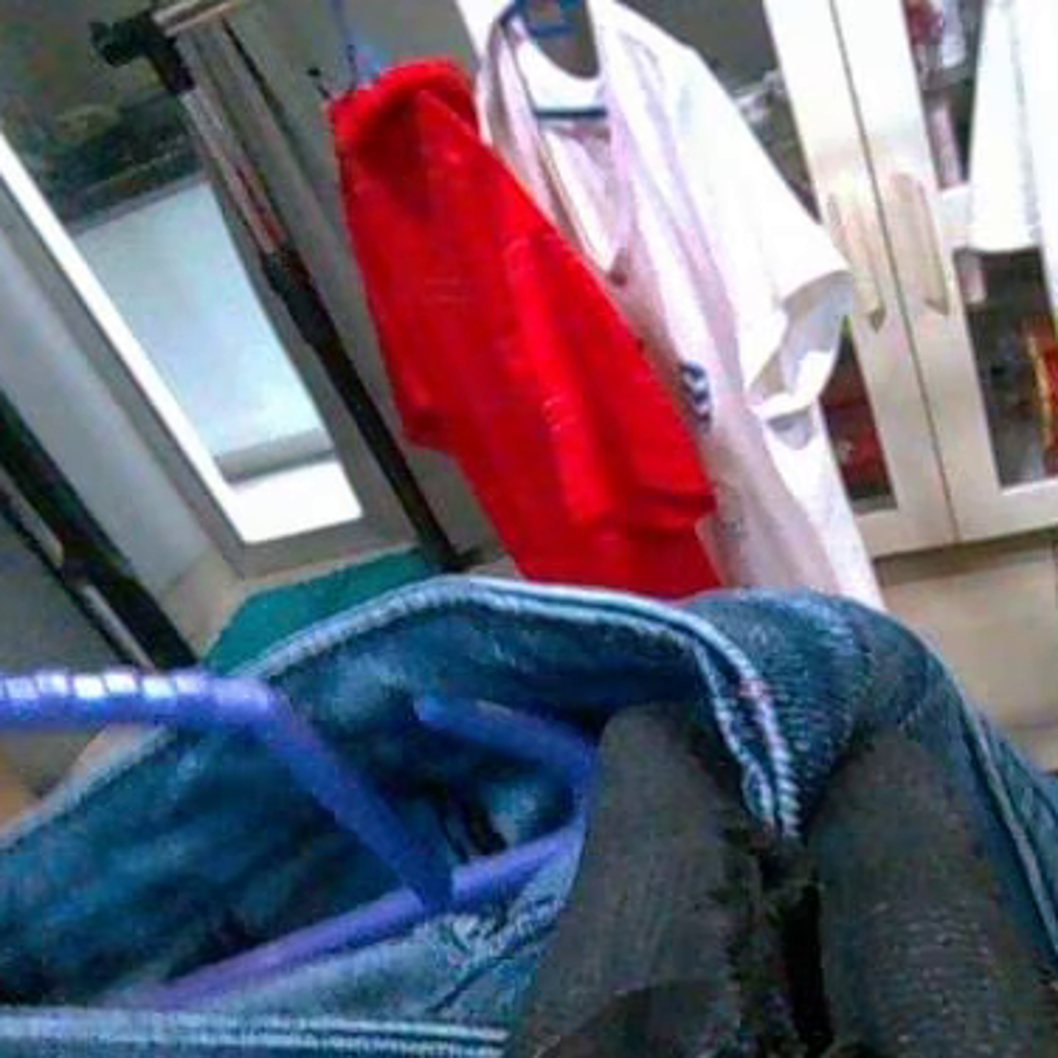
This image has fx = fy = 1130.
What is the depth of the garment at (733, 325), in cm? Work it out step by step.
Actual size ≈ 36.7 cm
Opposite edges: (598, 76), (877, 590)
Apparent size = √((877 − 598)² + (590 − 76)²) = 585 px
Distance from the camera = focal length × actual size / apparent size = 1130 × 36.7 / 585 = 70.9 cm
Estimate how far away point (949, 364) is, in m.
1.201
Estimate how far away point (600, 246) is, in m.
0.747
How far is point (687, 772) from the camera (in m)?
0.081
